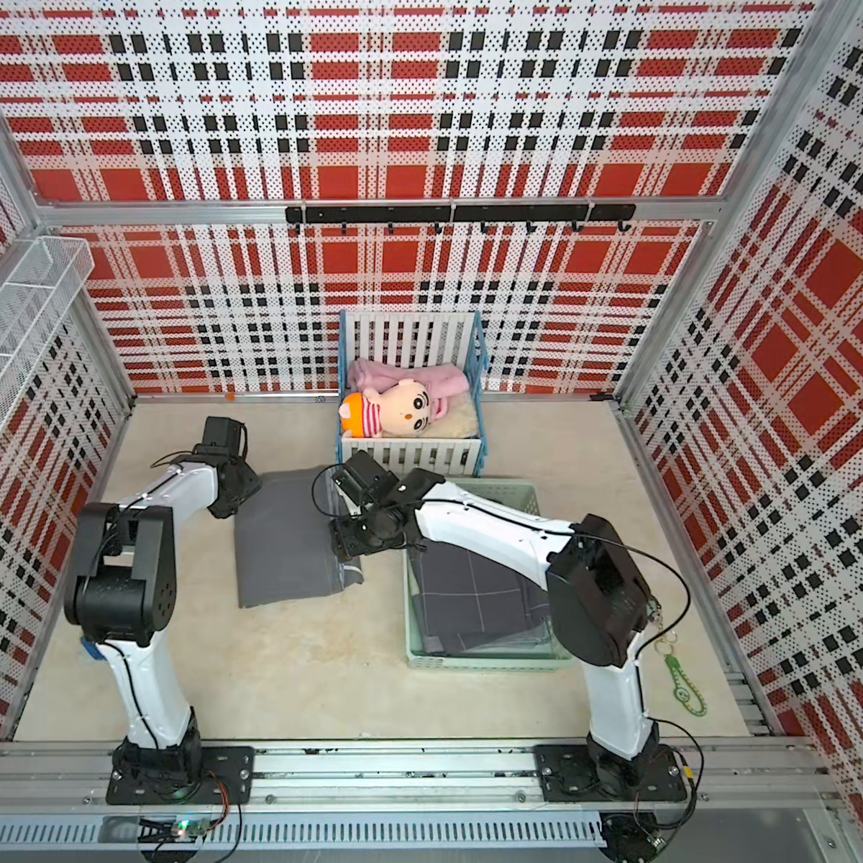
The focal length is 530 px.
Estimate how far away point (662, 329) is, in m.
1.09
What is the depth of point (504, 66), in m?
0.77
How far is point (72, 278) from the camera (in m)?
0.83
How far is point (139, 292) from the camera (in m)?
1.06
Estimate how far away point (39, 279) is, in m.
0.89
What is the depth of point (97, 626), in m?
0.52
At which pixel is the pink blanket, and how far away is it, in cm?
(363, 375), 108.3 cm
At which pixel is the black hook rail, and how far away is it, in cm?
(578, 214), 91.0 cm
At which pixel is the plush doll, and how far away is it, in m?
(404, 408), 1.013 m
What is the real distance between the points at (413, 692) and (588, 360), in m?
0.83
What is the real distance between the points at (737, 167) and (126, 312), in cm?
114.9
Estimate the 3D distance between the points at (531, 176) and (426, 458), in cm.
53.3
